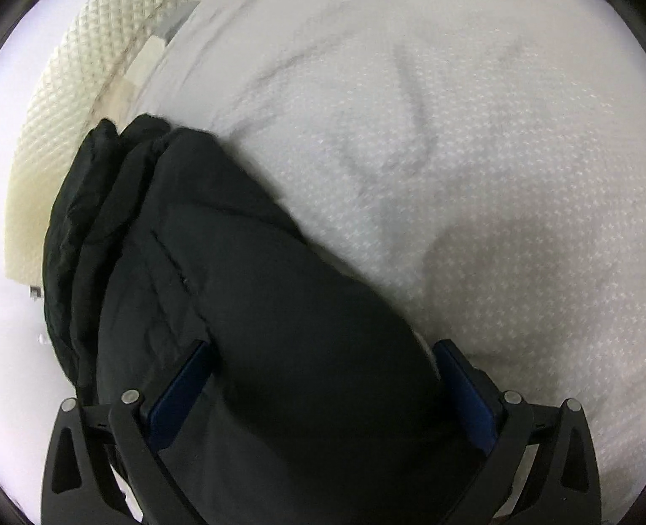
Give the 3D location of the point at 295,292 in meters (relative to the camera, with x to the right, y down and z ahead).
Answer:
(-0.012, 0.013, 0.110)

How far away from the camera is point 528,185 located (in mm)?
86

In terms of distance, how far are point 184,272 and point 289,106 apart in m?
0.132

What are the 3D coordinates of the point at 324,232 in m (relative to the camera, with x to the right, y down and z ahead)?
(0.001, -0.016, 0.133)

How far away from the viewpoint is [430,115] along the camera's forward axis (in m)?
0.111

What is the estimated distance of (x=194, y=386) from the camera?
92mm

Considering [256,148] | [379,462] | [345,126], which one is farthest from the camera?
[256,148]

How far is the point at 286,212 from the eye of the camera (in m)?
0.145

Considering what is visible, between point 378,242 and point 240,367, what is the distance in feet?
0.282

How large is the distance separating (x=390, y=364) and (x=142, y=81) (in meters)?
0.893

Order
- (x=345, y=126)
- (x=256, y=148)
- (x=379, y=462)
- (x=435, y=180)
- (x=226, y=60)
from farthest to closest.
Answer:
1. (x=226, y=60)
2. (x=256, y=148)
3. (x=345, y=126)
4. (x=435, y=180)
5. (x=379, y=462)

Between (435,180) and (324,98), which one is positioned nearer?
(435,180)

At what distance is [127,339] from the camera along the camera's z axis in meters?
0.156

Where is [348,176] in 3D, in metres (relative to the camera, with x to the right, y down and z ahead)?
(0.014, -0.045, 0.130)

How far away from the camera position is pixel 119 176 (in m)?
0.192

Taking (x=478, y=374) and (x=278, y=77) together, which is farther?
(x=278, y=77)

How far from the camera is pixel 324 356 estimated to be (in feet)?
0.315

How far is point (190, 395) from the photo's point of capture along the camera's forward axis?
0.087 meters

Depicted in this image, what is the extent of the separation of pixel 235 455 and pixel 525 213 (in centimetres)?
17.0

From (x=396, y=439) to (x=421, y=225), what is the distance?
0.295 feet

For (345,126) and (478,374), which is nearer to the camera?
(478,374)

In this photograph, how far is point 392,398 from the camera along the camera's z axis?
8.5cm

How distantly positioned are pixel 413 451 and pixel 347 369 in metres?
0.043
